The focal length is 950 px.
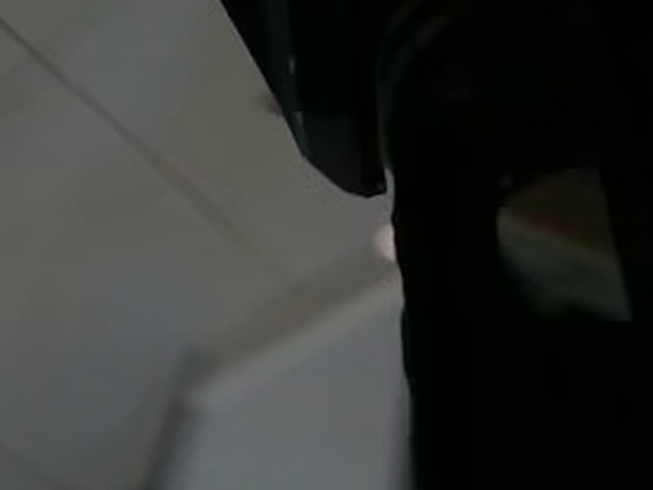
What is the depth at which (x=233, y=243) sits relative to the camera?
0.980m

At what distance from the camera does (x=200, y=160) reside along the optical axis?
92.5cm

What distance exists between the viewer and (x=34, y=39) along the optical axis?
870 mm

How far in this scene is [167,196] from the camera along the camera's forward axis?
3.135 feet

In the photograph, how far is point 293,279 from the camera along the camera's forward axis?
999 mm

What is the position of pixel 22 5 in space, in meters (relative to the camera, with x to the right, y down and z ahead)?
(-0.265, -0.208, 0.854)

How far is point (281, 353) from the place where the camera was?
3.216 feet

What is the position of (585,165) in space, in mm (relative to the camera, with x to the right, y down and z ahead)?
(18, -6, 66)

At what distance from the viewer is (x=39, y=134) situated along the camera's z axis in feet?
3.041

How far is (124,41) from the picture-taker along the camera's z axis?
33.93 inches

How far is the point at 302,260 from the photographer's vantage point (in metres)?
0.982
